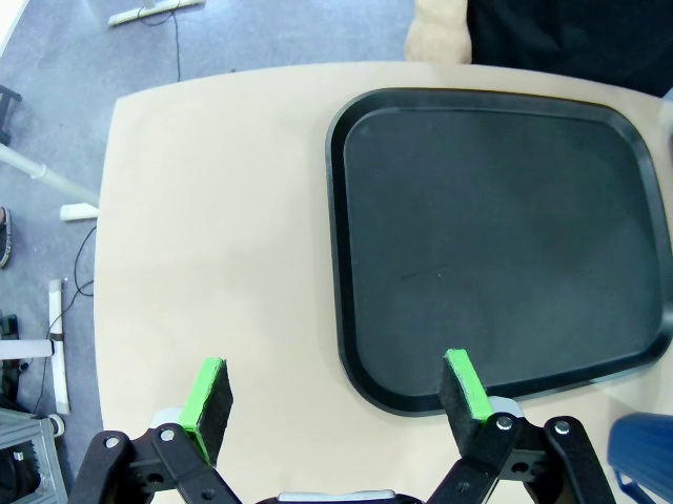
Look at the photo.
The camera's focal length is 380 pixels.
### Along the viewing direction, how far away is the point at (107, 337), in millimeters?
288

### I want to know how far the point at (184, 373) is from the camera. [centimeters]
28.4

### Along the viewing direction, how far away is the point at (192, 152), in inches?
12.3

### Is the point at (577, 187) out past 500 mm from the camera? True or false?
False.

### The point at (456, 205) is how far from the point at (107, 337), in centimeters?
32.0

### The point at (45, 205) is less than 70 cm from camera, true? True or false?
False.

